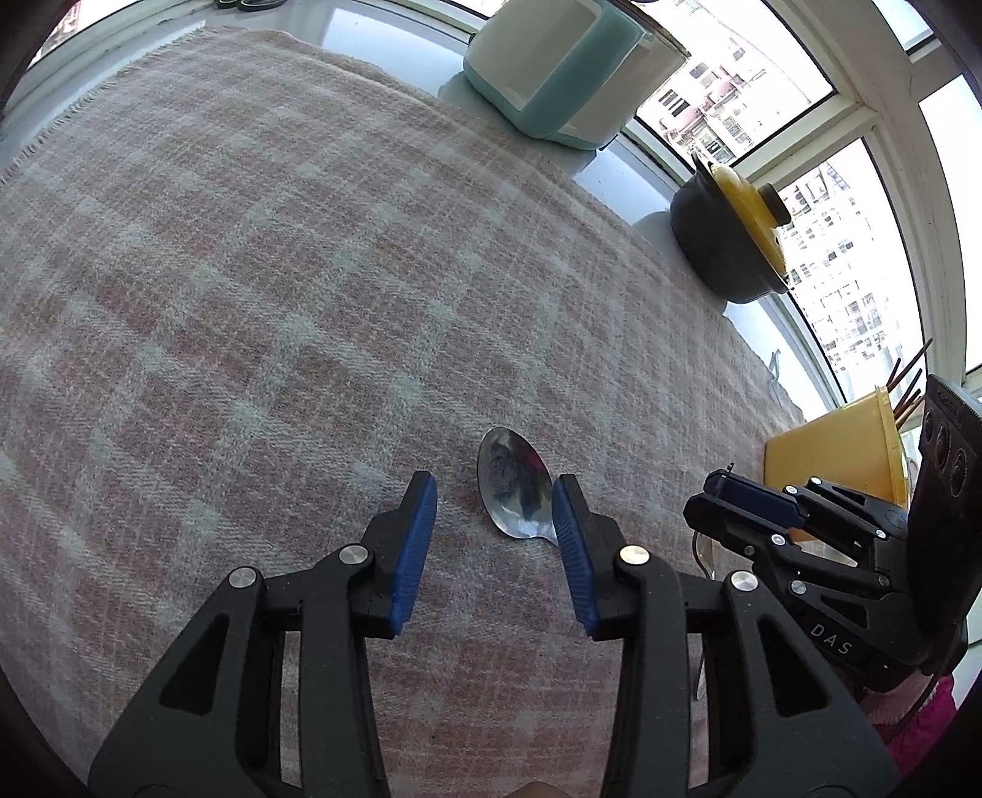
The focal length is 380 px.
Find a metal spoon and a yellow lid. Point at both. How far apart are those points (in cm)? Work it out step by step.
Metal spoon: pixel (513, 475), depth: about 14.9 cm
Yellow lid: pixel (761, 212), depth: about 27.2 cm
Difference across the image: about 32.9 cm
Depth difference = 27.2 - 14.9 = 12.3 cm
Distance = sqrt(difference across the image^2 + depth difference^2) = sqrt(32.9^2 + 12.3^2) = 35.1 cm
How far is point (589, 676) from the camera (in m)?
0.136
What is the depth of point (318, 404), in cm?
12.4
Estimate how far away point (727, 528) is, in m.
0.132
